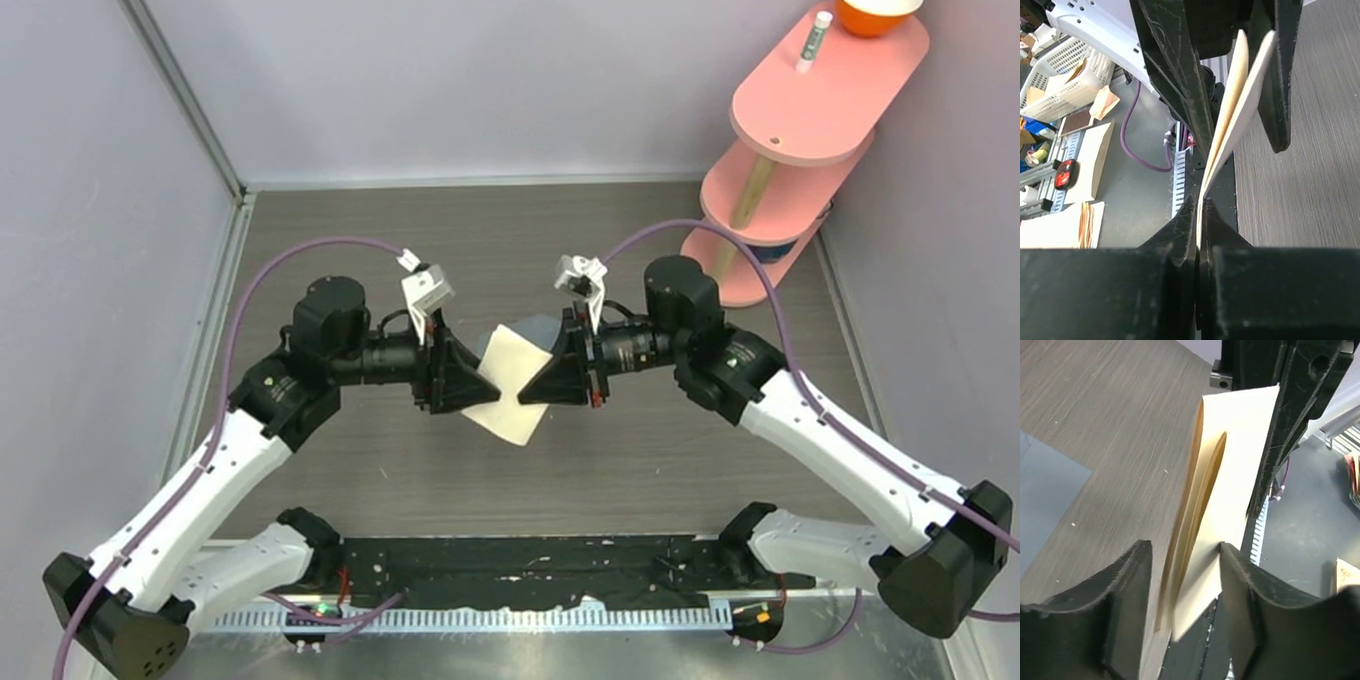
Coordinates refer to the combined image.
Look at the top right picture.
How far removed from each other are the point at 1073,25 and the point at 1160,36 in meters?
0.34

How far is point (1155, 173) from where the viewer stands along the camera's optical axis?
586mm

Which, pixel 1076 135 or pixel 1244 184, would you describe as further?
pixel 1076 135

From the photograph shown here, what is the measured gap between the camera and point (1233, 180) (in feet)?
1.57

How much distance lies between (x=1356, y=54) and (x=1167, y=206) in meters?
0.43

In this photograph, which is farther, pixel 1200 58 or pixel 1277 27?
pixel 1200 58

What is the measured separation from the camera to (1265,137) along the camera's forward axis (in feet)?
1.59

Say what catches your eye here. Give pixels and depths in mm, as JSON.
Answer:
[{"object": "white lattice basket", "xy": [1056, 78], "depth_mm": 992}]

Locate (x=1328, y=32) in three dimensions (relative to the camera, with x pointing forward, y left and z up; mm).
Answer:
(510, -264, 263)

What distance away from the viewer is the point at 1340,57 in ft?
1.55

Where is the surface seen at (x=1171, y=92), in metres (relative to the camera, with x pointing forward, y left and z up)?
(0.179, 0.012, 0.050)

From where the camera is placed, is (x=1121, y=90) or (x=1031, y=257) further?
(x=1121, y=90)

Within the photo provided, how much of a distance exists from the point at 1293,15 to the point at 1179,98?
0.08m

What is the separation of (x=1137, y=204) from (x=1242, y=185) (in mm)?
228

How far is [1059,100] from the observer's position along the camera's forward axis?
0.83 m

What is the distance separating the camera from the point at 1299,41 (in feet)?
1.76

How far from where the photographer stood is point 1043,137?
2.58 meters

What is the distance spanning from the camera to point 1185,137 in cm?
58.8
